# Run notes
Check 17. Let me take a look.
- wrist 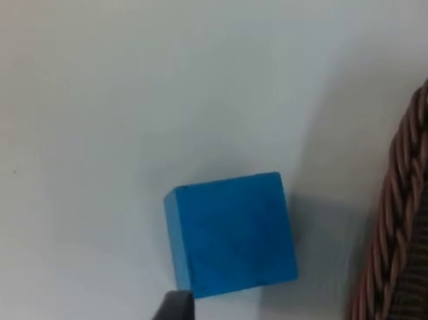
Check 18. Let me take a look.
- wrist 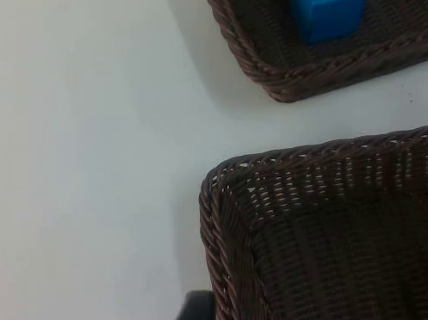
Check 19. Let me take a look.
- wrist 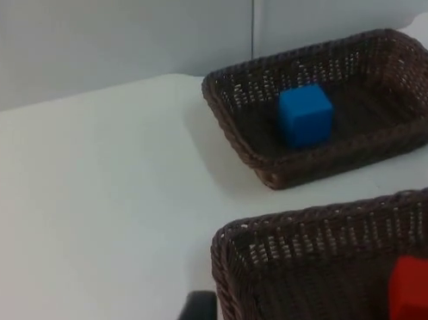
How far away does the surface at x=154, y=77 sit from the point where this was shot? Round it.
Approx. 31 inches.
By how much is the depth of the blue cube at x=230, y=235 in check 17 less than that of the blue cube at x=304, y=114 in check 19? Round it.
15 inches.
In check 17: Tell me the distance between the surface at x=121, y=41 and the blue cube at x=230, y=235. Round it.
Approx. 5 inches.
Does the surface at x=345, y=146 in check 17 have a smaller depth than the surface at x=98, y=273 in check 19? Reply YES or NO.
YES.
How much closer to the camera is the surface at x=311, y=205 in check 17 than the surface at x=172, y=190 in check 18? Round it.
6 inches.
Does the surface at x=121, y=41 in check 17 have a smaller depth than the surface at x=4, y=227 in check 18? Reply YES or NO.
YES.
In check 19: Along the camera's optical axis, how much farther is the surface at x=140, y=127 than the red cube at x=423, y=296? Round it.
Approx. 11 inches.
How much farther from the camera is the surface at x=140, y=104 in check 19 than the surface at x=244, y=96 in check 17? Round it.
18 inches.
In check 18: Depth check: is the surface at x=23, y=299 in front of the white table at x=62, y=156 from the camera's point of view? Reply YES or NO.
YES.
